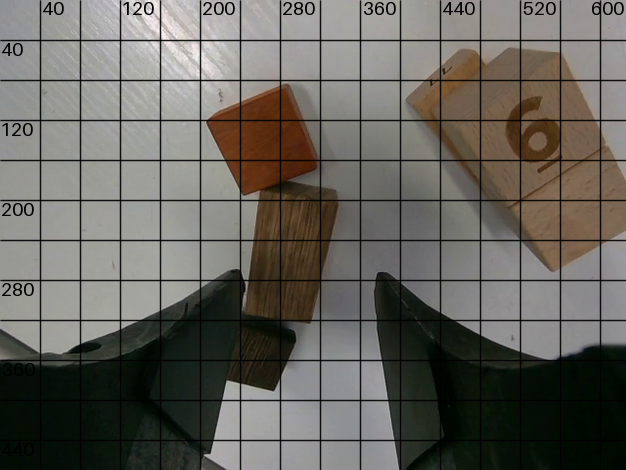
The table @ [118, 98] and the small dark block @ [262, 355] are 12.1 centimetres apart.
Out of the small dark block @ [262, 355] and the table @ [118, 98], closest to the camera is the table.
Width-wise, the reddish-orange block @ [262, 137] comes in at 3.1 centimetres.
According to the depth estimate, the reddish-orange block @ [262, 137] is 13.1 centimetres from the camera.
